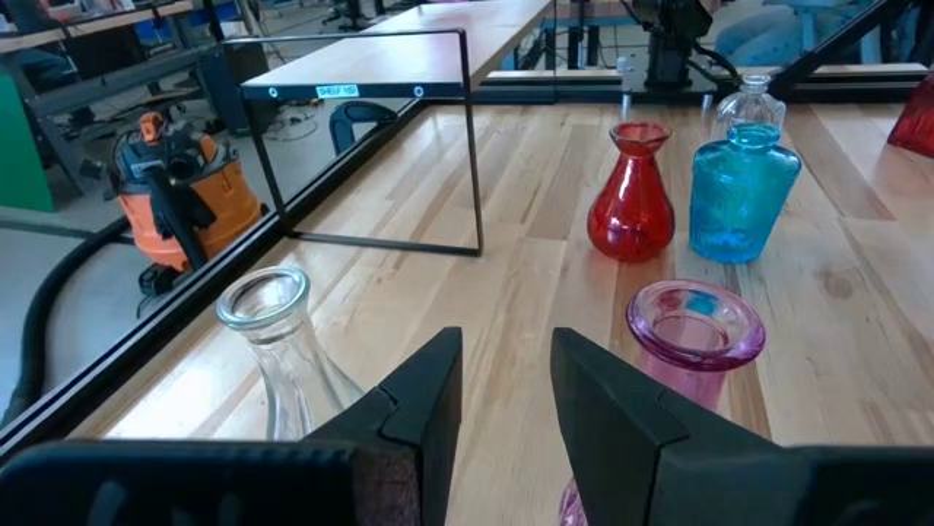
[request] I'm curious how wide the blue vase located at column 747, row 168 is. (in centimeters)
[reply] 7
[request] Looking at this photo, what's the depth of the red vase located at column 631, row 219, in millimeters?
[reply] 365
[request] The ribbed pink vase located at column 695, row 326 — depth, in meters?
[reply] 0.13
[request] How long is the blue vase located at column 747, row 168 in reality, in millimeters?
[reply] 106
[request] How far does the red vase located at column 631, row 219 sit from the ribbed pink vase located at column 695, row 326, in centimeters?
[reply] 25
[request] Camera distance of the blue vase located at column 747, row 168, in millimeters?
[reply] 331
